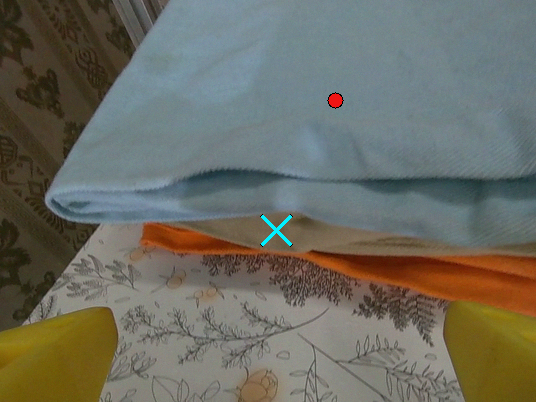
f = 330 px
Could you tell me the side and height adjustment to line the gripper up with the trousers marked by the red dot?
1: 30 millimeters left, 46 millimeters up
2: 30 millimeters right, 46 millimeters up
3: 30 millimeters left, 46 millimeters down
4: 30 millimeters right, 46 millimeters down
2
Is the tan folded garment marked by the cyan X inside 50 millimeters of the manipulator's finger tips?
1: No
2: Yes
1
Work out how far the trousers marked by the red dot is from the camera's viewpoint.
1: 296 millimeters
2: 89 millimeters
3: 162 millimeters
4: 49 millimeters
3
